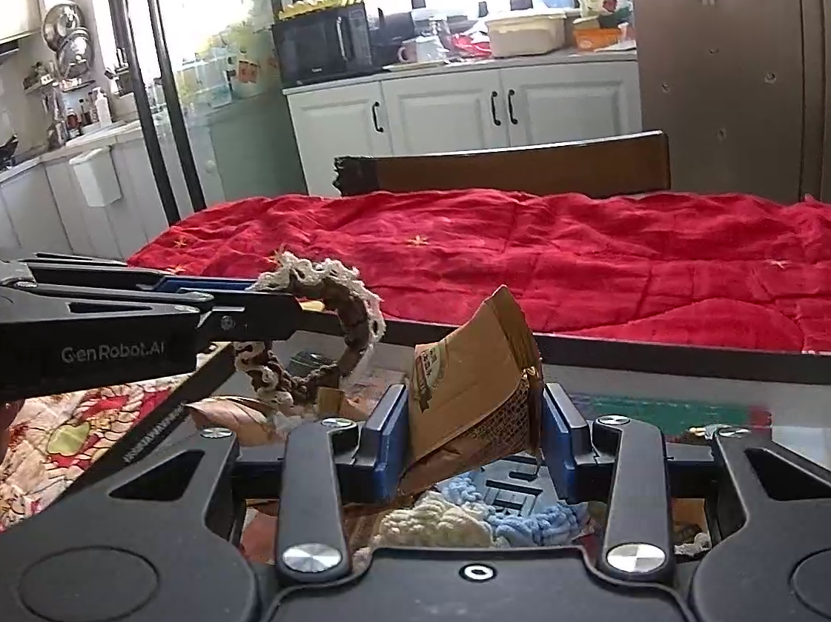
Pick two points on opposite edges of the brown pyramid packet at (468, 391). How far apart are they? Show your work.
Physical size ≈ 3.2 cm
Edges: (410, 385), (540, 399)
Size in the image = √((540 − 410)² + (399 − 385)²) = 131 px
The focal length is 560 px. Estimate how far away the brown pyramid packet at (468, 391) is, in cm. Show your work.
Distance from the camera = focal length × physical size / size in the image = 560 × 3.2 / 131 = 13.7 cm
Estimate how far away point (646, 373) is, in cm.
24.2
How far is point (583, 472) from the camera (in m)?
0.094
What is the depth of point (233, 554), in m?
0.053
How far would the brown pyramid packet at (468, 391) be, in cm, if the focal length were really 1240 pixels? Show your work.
Distance from the camera = focal length × physical size / size in the image = 1240 × 3.2 / 131 = 30.3 cm
